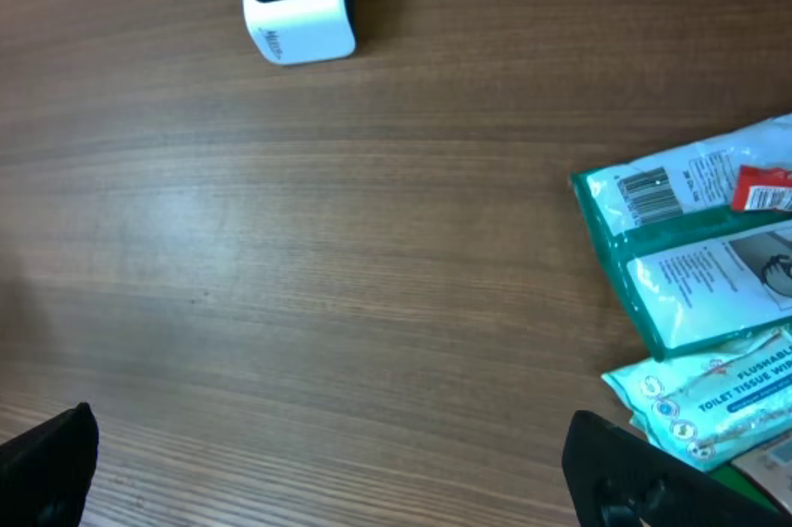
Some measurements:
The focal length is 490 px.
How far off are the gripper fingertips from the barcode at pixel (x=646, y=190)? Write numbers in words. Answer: Three hundred twenty-nine millimetres
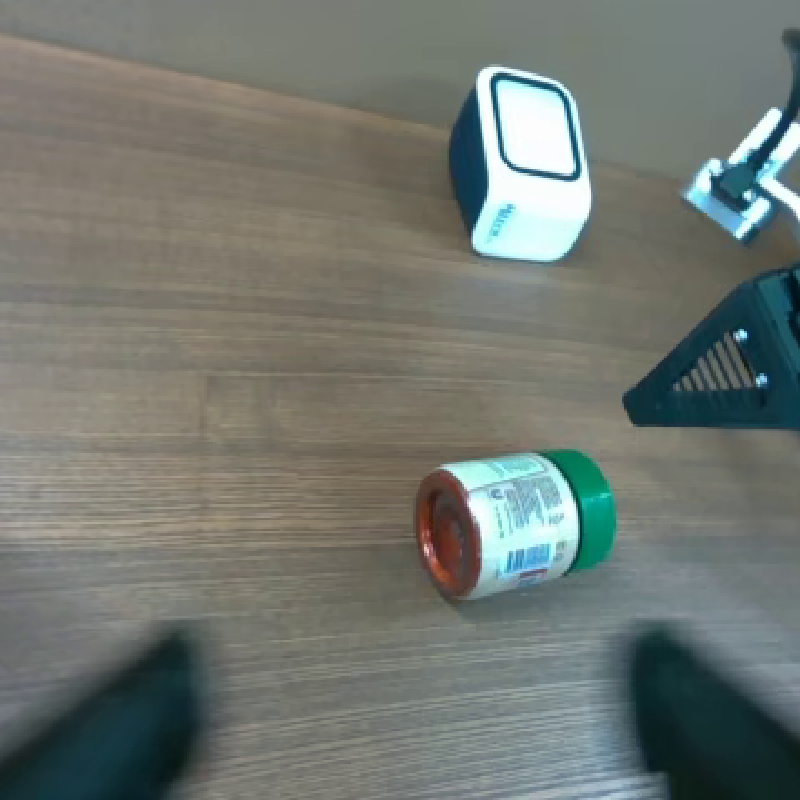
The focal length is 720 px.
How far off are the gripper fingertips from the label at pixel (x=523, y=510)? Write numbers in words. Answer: Two hundred forty-seven millimetres
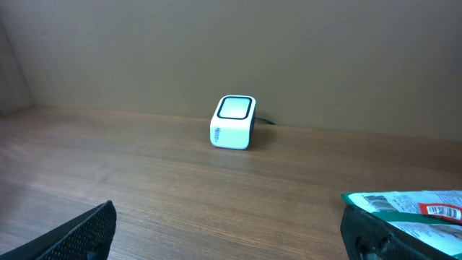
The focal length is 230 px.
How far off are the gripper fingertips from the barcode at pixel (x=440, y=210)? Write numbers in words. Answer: Three hundred fifty millimetres
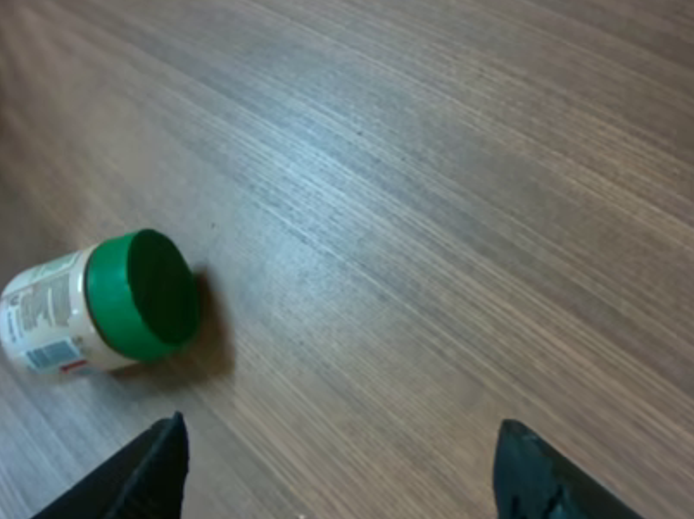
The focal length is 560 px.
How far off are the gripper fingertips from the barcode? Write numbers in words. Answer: Two hundred thirty millimetres
